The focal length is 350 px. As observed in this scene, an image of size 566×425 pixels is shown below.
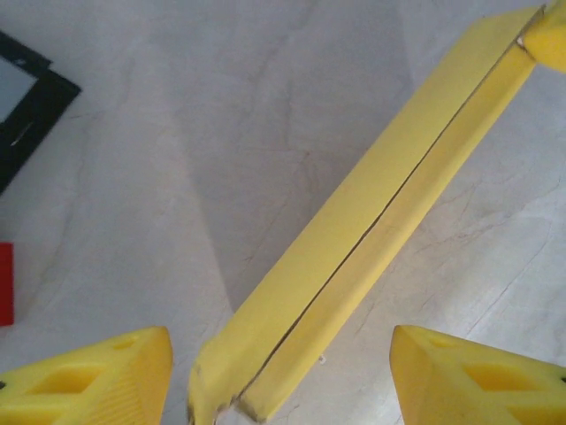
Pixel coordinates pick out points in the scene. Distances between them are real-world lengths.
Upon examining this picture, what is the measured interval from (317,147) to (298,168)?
24 millimetres

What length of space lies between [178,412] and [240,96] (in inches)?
10.03

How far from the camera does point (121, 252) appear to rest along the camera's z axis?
0.904 ft

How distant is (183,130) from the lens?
0.959ft

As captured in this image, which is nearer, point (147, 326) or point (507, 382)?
point (507, 382)

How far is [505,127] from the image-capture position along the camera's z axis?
29.0 centimetres

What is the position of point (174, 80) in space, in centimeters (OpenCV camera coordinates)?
(-9.0, -11.6, 30.0)

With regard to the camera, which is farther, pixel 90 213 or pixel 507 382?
pixel 90 213

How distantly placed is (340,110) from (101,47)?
219mm

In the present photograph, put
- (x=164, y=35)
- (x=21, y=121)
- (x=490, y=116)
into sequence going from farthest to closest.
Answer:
(x=164, y=35), (x=21, y=121), (x=490, y=116)

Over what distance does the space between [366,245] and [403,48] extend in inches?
9.59

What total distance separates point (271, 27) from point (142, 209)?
195 millimetres

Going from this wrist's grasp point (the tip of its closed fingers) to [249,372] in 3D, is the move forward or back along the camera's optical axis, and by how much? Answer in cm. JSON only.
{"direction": "forward", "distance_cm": 3.0}

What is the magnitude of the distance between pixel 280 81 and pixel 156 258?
18.1cm

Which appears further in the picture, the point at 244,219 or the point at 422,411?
the point at 244,219

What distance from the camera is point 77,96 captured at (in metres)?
0.299

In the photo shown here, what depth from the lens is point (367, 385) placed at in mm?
257

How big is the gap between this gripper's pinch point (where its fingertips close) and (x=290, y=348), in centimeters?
3.4

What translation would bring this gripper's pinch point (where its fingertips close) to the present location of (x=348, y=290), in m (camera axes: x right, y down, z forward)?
(0.026, -0.006, 0.038)

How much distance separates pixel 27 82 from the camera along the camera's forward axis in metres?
0.257

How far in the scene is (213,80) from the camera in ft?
0.984

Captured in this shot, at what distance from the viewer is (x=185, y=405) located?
10.07 inches

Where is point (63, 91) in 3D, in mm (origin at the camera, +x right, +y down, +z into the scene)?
(-177, -100, 283)

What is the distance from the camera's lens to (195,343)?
26.3cm

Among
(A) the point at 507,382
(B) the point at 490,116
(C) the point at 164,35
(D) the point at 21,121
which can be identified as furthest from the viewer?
(C) the point at 164,35

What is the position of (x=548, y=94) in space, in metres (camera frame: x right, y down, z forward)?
(0.232, -0.102, 0.294)

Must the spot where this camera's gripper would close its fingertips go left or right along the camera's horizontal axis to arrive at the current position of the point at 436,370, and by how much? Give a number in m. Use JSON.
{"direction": "right", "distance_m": 0.031}
